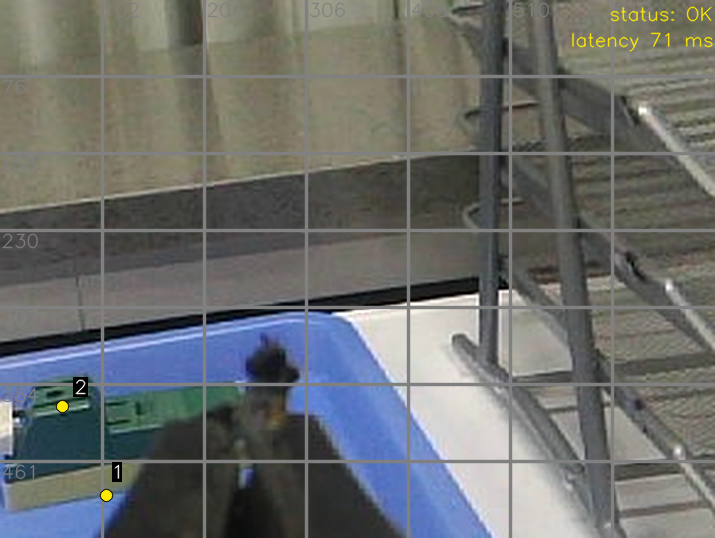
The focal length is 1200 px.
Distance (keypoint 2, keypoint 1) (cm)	4.7
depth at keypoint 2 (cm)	55.1
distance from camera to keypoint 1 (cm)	56.2
